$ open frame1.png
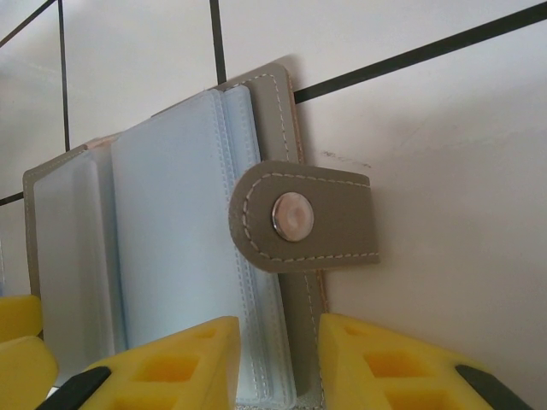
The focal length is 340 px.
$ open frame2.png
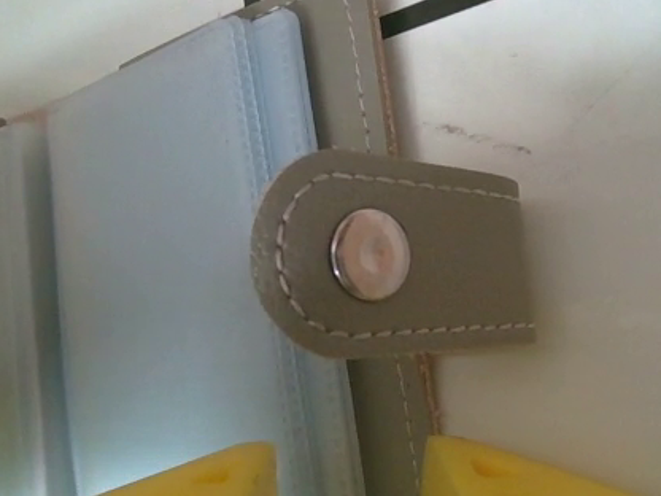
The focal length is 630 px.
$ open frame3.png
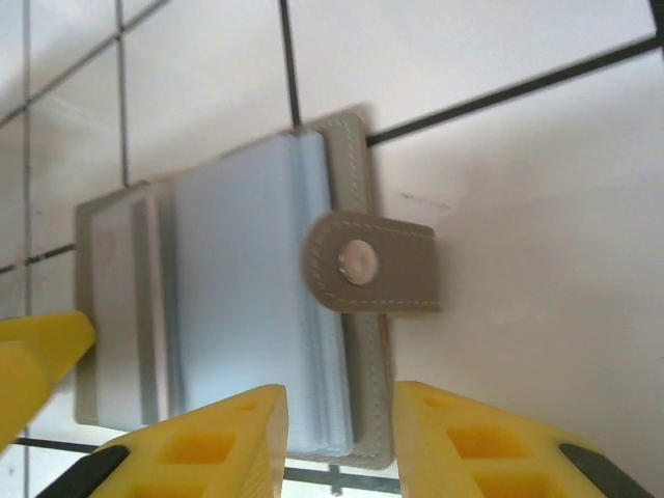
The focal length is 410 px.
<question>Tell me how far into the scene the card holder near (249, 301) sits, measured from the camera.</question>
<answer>13.2 centimeters</answer>
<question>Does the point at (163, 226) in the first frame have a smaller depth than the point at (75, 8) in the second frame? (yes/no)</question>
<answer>yes</answer>
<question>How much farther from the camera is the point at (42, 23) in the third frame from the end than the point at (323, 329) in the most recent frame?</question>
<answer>6.8 centimeters</answer>
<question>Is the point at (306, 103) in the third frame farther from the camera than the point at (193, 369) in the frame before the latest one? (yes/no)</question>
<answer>yes</answer>
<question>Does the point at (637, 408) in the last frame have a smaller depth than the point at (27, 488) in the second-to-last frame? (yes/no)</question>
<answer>yes</answer>
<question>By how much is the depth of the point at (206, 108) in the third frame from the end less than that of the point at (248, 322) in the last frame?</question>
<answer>2.4 centimeters</answer>
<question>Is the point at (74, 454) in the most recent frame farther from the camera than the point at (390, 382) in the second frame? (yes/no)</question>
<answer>yes</answer>
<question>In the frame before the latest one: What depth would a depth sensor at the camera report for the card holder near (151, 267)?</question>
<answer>11.6 centimeters</answer>
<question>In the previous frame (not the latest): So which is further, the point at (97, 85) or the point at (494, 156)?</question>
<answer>the point at (97, 85)</answer>
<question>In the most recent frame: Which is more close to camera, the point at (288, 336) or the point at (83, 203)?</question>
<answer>the point at (288, 336)</answer>
